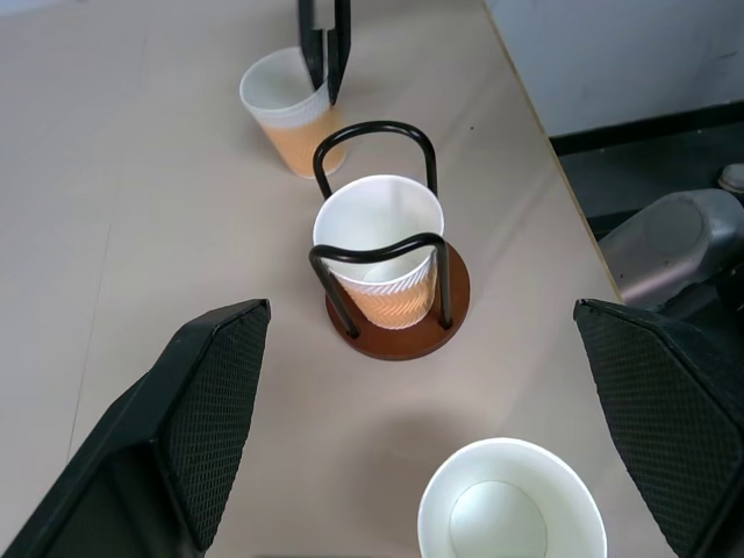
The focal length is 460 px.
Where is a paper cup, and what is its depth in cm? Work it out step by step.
Position in the image: (295, 115)
Edges: (267, 132), (327, 89)
Size in pixels = √((327 − 267)² + (132 − 89)²) = 74 px
Real size ≈ 5.6 cm
Depth = focal length × real size ÷ size in pixels = 460 × 5.6 ÷ 74 = 34.8 cm
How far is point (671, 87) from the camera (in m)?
1.017
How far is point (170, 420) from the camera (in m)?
0.061
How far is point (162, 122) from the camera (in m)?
0.474
